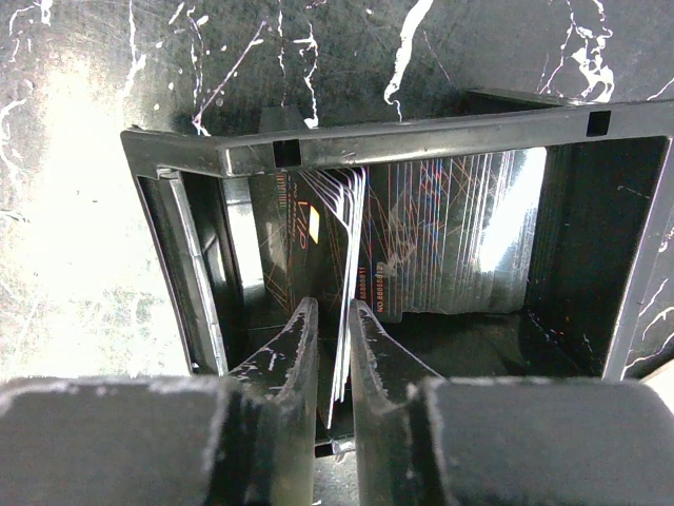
which is nearer, the spot at pixel (343, 31) or the spot at pixel (246, 337)
Tell me briefly.
The spot at pixel (343, 31) is closer to the camera.
which is nearer, the spot at pixel (209, 233) or the spot at pixel (483, 74)
Tell me briefly.
The spot at pixel (209, 233) is closer to the camera.
Judging from the image, how far is the spot at pixel (112, 151) from the spot at pixel (194, 352)? Tell me briefly.
Around 92 mm.
How far do you reckon the spot at pixel (343, 31) is from the spot at pixel (483, 74)? Tell me briefly.
It comes to 65 mm.
Can you tell how far the spot at pixel (389, 30) is from the camera? Tell me briefly.
It's about 169 mm away.
